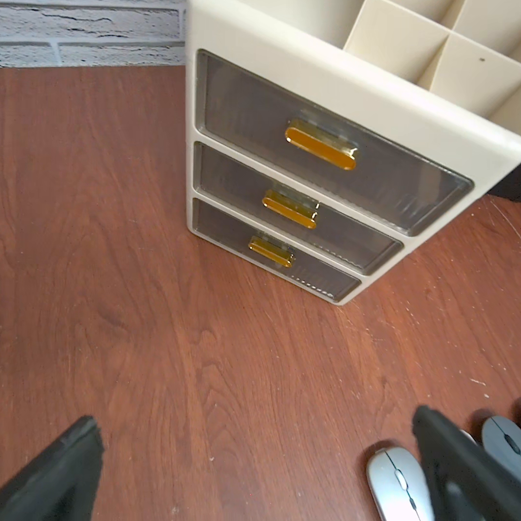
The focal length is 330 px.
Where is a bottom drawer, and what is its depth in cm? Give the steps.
Location: (222, 227)
Edges: (193, 214), (349, 291)
Size in the image = √((349 − 193)² + (291 − 214)²) = 174 px
True size ≈ 18.7 cm
Distance from the camera = focal length × true size / size in the image = 330 × 18.7 / 174 = 35.5 cm
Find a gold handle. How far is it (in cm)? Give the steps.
Location: (323, 144)
Edges: (287, 127), (355, 160)
Size in the image = √((355 − 287)² + (160 − 127)²) = 76 px
True size ≈ 4.9 cm
Distance from the camera = focal length × true size / size in the image = 330 × 4.9 / 76 = 21.3 cm
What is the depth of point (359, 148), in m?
0.215
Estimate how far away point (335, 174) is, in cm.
24.1
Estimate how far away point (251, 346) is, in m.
0.352
